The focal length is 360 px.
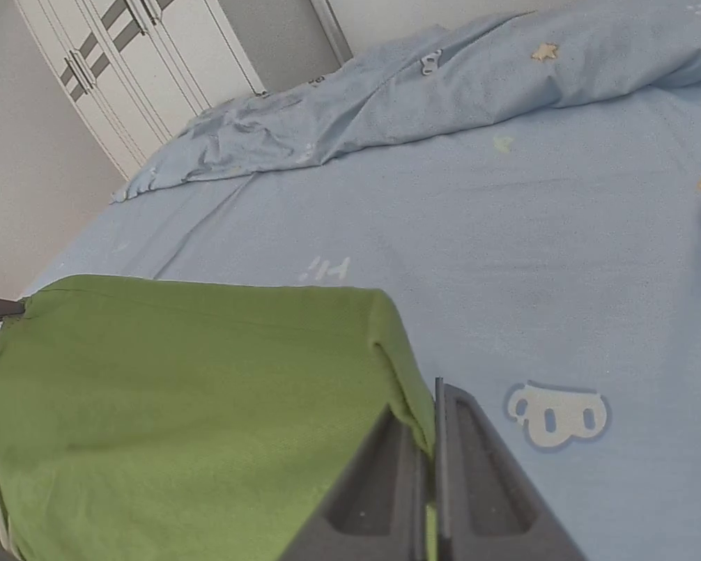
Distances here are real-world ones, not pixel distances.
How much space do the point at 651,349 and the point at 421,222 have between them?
21.3cm

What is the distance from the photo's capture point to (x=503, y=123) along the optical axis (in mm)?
372

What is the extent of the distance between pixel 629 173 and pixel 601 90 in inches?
5.90

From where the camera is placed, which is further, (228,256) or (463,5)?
(463,5)

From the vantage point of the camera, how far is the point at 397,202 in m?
0.358

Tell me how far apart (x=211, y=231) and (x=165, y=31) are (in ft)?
3.842

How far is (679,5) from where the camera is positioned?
0.804ft

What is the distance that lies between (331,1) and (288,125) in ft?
3.735

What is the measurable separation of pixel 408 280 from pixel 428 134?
24.1cm

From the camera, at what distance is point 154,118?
1569mm

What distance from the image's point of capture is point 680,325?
5.79 inches

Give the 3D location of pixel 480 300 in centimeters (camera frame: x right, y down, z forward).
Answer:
(8.5, 1.5, 23.2)

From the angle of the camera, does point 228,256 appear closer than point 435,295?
No

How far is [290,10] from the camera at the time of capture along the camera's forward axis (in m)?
1.211

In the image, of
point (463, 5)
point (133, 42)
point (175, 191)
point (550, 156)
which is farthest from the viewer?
point (133, 42)

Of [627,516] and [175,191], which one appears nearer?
[627,516]

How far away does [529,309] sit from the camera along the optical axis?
0.683ft

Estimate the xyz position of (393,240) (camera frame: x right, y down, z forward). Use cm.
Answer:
(3.8, -3.5, 31.9)

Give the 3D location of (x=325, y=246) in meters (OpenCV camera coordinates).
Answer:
(-0.025, -0.033, 0.363)

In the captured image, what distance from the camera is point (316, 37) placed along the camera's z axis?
4.414 ft

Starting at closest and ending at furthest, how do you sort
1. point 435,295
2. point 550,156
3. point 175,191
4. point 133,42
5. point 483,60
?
point 435,295 → point 550,156 → point 483,60 → point 175,191 → point 133,42

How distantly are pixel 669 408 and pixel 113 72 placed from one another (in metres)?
2.129

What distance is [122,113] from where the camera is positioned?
1649 mm
